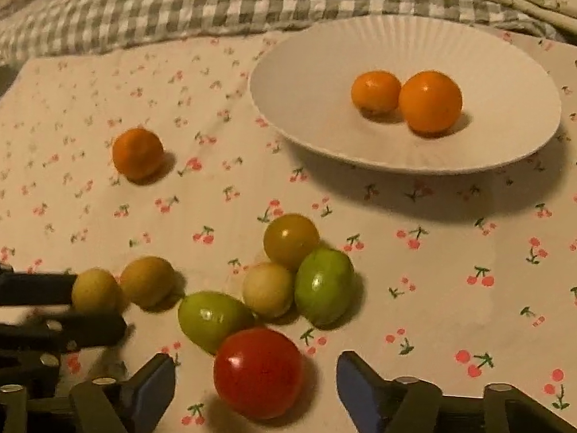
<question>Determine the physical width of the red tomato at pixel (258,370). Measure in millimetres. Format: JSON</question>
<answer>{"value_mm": 36}</answer>
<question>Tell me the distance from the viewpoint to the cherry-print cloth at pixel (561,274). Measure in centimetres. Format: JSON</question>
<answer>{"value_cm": 18.2}</answer>
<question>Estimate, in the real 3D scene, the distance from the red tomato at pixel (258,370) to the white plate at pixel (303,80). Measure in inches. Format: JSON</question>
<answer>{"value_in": 8.9}</answer>
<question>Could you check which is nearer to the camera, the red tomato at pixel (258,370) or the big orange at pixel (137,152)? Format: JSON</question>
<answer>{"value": "red tomato"}</answer>
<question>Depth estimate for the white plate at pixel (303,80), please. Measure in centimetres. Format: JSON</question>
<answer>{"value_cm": 29.8}</answer>
